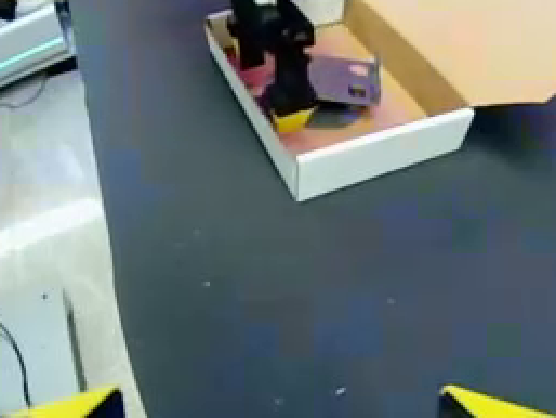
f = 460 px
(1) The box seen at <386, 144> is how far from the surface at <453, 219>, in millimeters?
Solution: 70 millimeters
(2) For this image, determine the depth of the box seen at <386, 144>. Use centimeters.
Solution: 29.3 centimeters
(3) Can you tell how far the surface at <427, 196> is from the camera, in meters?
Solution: 0.309 meters
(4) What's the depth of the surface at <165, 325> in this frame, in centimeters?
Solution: 25.9 centimeters
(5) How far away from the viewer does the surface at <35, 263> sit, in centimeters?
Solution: 114.4 centimeters
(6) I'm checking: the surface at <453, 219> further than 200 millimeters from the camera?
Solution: yes
